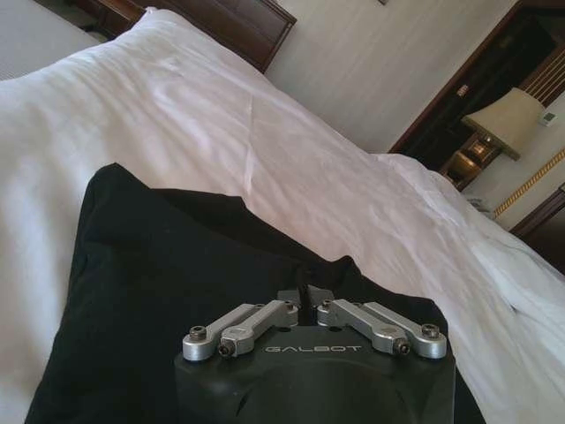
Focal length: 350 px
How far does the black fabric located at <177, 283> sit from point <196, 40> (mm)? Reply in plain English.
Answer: They're about 958 millimetres apart.
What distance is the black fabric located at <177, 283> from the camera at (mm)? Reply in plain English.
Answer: The camera is 257 millimetres from the black fabric located at <177, 283>.
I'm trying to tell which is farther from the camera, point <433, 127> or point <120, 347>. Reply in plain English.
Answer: Looks like point <433, 127>.
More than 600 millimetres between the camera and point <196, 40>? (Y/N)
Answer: Y.
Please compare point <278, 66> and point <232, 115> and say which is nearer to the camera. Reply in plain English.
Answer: point <232, 115>
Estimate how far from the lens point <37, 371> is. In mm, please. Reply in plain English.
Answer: It's about 178 millimetres away.
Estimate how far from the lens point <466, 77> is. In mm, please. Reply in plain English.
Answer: The depth is 3172 millimetres.
